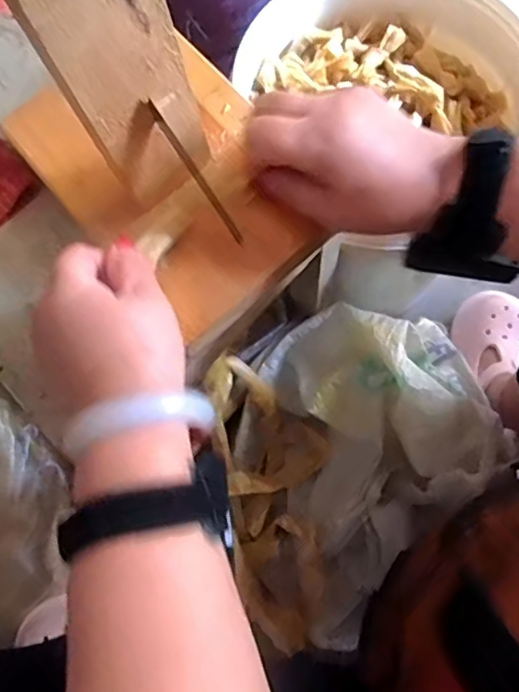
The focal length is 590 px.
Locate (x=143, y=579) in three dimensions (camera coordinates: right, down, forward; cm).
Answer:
(-4.5, 9.1, 23.8)

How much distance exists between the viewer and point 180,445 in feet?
0.91

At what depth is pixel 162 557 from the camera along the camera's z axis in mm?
245

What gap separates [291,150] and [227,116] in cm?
10.3

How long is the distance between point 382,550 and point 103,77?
0.46m

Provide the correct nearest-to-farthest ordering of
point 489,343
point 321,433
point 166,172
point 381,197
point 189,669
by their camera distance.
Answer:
point 189,669 → point 381,197 → point 166,172 → point 321,433 → point 489,343

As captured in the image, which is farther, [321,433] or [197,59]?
[321,433]

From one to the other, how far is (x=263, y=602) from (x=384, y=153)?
51.4 cm

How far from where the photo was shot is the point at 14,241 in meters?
0.40

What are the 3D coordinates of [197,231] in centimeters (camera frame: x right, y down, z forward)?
(-3.9, -7.2, 36.2)

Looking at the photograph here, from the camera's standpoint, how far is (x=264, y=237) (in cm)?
35.4

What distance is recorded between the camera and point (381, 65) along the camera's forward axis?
1.960 ft

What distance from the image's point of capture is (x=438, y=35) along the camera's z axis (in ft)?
2.00

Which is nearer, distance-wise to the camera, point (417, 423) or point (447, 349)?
point (417, 423)

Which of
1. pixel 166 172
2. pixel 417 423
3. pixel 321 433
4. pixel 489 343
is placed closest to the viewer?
pixel 166 172

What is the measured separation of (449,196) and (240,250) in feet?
0.41

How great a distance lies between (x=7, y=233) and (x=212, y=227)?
0.15 m

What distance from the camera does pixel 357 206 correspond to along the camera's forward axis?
1.021 feet

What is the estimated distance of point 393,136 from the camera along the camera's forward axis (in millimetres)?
304

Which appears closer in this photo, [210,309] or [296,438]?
[210,309]

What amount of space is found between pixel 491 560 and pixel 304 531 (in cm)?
31.1

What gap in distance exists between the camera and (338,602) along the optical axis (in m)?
0.62

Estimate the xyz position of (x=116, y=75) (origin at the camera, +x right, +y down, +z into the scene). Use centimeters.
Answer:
(-6.6, -12.6, 26.6)
